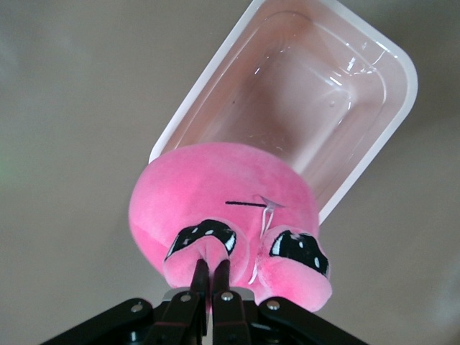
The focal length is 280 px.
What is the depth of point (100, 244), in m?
0.538
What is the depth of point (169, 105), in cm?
49.5
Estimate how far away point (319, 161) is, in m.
0.486
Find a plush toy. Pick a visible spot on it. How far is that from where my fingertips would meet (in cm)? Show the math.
Where the fingertips would meet: pixel (213, 274), depth ~ 16.4 cm
Plush toy: pixel (214, 203), depth ~ 20.9 cm
Ahead = object depth - fingertip depth = 20.9 - 16.4 = 4.5 cm
Right of the fingertips ~ -0.2 cm
Down from the fingertips ~ -3.8 cm
Total distance = sqrt(ahead**2 + right**2 + down**2) = sqrt(4.5**2 + (-0.2)**2 + (-3.8)**2) = 5.9 cm
